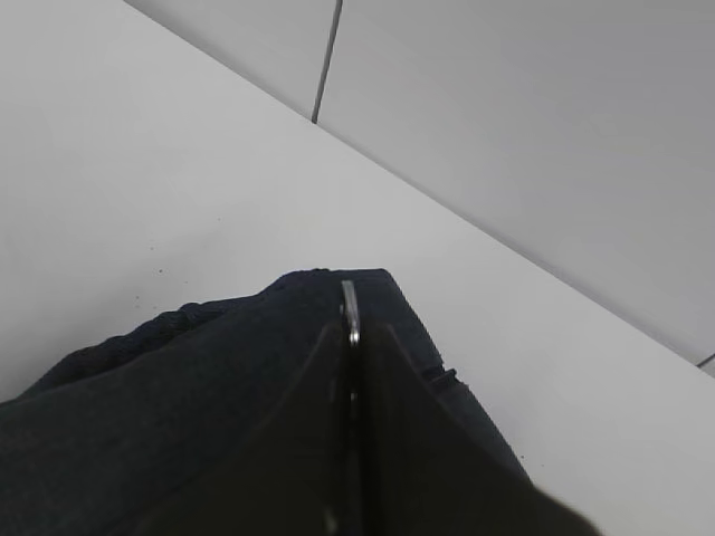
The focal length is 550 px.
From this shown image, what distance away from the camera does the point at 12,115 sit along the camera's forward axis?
1.506 ft

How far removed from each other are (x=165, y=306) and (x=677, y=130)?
1.170 ft

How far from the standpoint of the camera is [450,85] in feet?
1.394

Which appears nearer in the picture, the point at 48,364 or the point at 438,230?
the point at 48,364

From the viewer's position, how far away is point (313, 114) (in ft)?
1.740

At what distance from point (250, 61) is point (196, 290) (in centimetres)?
25.7

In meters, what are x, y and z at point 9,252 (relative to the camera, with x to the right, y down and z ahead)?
(-0.240, 0.004, 0.379)

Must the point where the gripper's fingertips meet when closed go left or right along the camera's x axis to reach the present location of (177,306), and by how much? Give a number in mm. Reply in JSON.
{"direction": "left", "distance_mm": 125}

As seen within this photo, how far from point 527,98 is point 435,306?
0.168m

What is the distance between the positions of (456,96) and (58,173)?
1.036 ft

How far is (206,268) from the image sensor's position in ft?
1.332

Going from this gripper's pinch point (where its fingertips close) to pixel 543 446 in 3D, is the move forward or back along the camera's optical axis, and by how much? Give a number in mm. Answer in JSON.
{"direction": "forward", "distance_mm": 251}

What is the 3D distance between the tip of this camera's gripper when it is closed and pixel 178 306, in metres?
0.289

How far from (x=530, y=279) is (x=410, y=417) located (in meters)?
0.403

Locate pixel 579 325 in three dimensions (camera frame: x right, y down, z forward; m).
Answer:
(0.176, 0.062, 0.442)

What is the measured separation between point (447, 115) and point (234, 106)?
21.0 centimetres

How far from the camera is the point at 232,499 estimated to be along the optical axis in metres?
0.062

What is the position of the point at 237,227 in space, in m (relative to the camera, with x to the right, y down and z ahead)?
(-0.098, -0.016, 0.436)

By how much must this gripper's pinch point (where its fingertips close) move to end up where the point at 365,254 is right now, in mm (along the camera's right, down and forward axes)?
(6, -20, 325)

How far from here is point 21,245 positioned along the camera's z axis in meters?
0.386

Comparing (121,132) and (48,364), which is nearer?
(48,364)

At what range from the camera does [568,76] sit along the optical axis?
0.371 meters

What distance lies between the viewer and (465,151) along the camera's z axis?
1.495 feet

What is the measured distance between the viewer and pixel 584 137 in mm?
390
